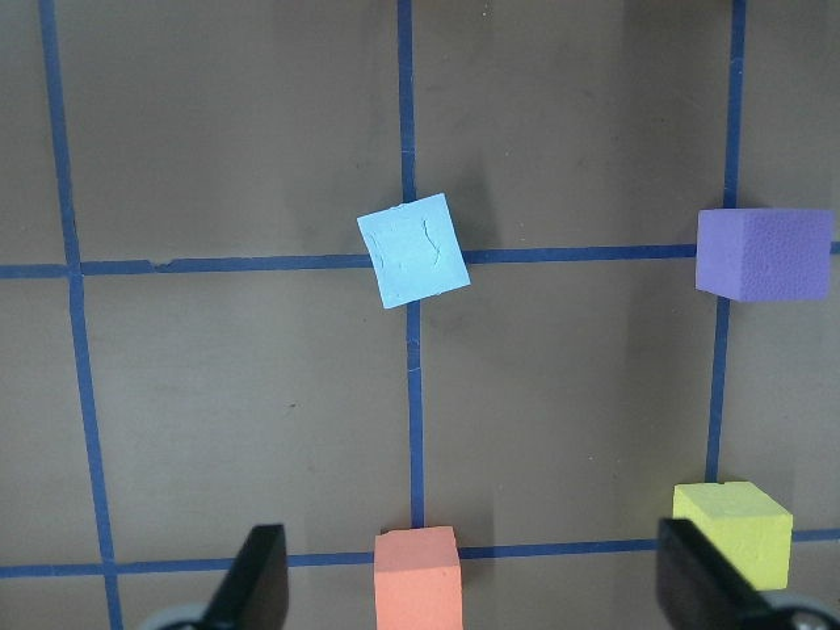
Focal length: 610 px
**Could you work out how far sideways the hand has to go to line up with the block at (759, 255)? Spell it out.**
right by two hundred four millimetres

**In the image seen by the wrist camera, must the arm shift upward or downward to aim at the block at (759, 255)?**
up

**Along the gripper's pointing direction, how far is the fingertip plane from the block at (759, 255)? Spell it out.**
two hundred forty-three millimetres

